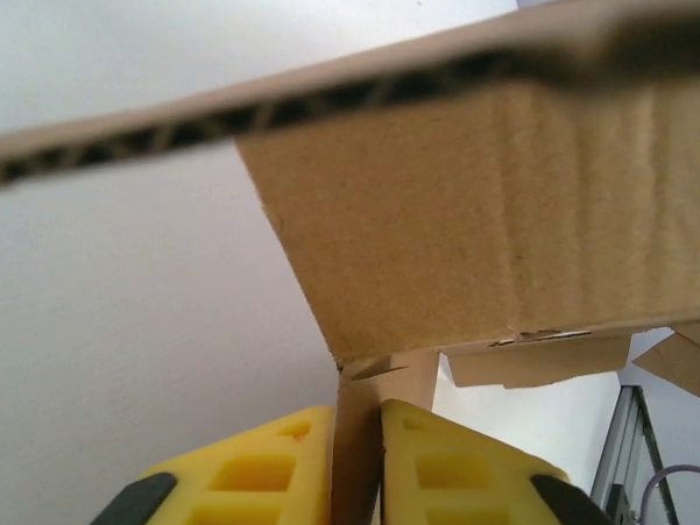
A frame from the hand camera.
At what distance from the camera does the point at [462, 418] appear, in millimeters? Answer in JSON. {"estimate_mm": 285}
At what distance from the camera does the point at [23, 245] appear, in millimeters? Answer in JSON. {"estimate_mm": 124}
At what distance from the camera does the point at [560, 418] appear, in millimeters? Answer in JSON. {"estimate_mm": 422}
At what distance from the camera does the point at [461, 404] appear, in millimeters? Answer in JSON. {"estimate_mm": 287}
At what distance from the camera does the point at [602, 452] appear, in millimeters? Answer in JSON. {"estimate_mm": 522}
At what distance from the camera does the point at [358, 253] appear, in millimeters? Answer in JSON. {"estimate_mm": 68}
